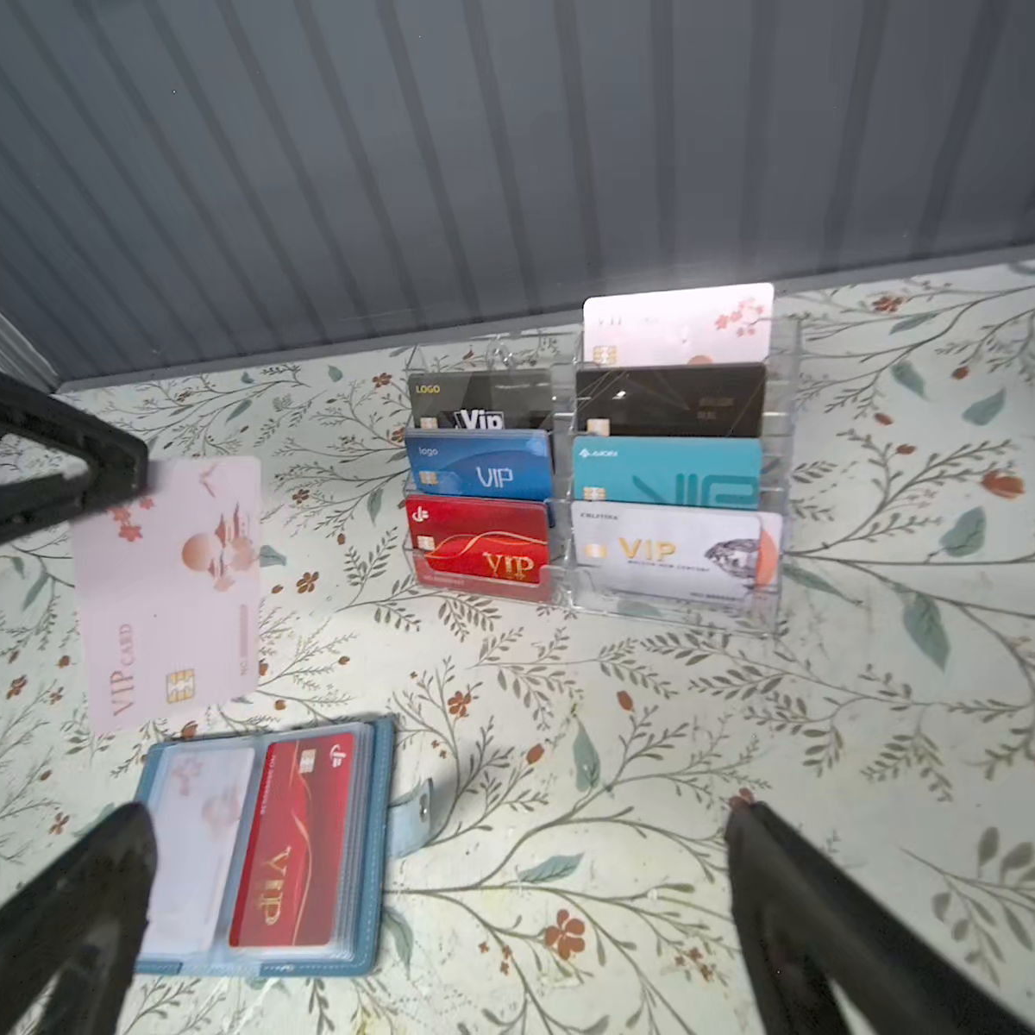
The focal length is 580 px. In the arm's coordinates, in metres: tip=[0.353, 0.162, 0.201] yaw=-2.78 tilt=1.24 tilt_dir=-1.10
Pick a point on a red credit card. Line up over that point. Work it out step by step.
Red credit card: pixel (291, 852)
Going straight down, the gripper lands at: (588, 984)
Offset right in the picture ≈ -0.130 m
Offset up in the picture ≈ 0.051 m
Picture right, in the arm's axes = (cos(yaw), sin(yaw)) = (cos(-2.78), sin(-2.78)) = (-0.935, -0.354)
Picture up, in the arm's axes = (-sin(yaw), cos(yaw)) = (0.354, -0.935)
Move = offset right × picture right + offset up × picture up = -0.130 × (-0.935, -0.354) + 0.051 × (0.354, -0.935) = (0.140, -0.002) m
Goal = tip + move = (0.353, 0.162) + (0.140, -0.002) = (0.493, 0.160) m
Distance to move = √(0.140² + (-0.002)²) = 0.140 m
Already lined up (within 0.02 m)? 0.140 ≥ 0.02, so no
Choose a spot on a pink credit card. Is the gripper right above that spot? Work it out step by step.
Pink credit card: pixel (171, 592)
Going straight down, the gripper lands at: (588, 984)
Offset right in the picture ≈ -0.093 m
Offset up in the picture ≈ 0.079 m
Picture right, in the arm's axes = (cos(yaw), sin(yaw)) = (cos(-2.78), sin(-2.78)) = (-0.935, -0.354)
Picture up, in the arm's axes = (-sin(yaw), cos(yaw)) = (0.354, -0.935)
Move = offset right × picture right + offset up × picture up = -0.093 × (-0.935, -0.354) + 0.079 × (0.354, -0.935) = (0.115, -0.041) m
Goal = tip + move = (0.353, 0.162) + (0.115, -0.041) = (0.468, 0.121) m
Distance to move = √(0.115² + (-0.041)²) = 0.122 m
Lined up (within 0.02 m)? 0.122 ≥ 0.02, so no
